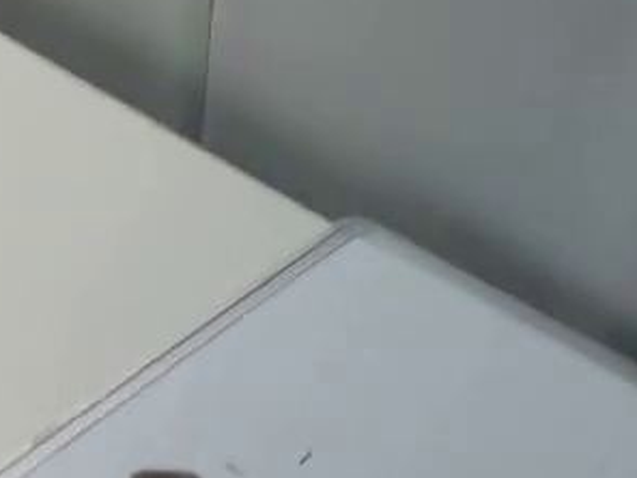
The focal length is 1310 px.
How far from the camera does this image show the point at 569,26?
811 mm

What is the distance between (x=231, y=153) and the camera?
1.06 m

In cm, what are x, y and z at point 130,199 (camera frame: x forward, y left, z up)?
(94.1, 13.6, 2.9)

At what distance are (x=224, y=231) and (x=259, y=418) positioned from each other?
0.19 m

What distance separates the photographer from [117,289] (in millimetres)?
856

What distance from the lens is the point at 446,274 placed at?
0.91m

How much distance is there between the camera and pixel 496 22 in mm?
843

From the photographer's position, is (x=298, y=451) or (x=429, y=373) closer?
(x=298, y=451)

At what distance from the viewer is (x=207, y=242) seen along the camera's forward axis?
35.91 inches

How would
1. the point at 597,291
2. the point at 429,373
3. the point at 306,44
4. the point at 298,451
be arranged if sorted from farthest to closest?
the point at 306,44
the point at 597,291
the point at 429,373
the point at 298,451

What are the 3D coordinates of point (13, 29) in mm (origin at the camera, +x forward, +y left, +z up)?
(1185, 280, 194)

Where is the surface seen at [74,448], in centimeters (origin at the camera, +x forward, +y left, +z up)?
(73.1, 13.7, -11.9)

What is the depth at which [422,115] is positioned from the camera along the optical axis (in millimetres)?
914

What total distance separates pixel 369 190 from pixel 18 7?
0.40 meters

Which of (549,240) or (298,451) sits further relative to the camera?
(549,240)

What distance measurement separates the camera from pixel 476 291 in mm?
897

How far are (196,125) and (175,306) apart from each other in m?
0.26

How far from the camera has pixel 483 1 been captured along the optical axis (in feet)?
2.77

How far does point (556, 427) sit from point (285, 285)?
0.19 meters

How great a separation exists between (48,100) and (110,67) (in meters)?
0.10

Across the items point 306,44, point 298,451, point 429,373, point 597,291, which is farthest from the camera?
point 306,44

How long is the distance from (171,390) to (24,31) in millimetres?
518

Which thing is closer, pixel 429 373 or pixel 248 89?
pixel 429 373
